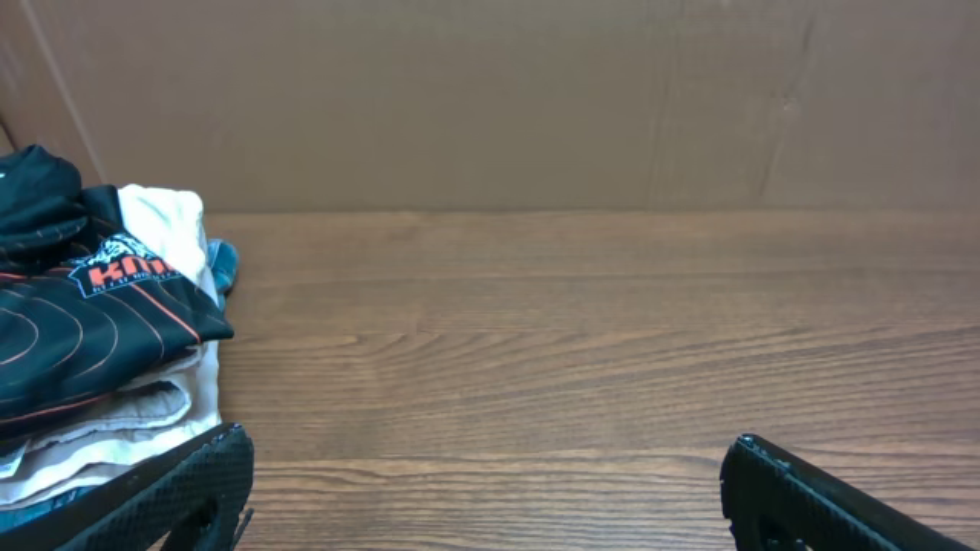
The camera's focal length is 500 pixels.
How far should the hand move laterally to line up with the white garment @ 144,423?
7.2 inches left

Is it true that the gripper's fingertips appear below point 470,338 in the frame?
yes

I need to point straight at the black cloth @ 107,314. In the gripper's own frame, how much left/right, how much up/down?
7.4 inches left; 2.0 inches down

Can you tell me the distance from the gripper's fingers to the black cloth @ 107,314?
9.4 inches

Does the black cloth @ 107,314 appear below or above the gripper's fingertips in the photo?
above

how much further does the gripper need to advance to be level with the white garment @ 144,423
5.0 inches

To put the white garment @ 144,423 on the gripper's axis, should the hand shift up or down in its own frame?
down

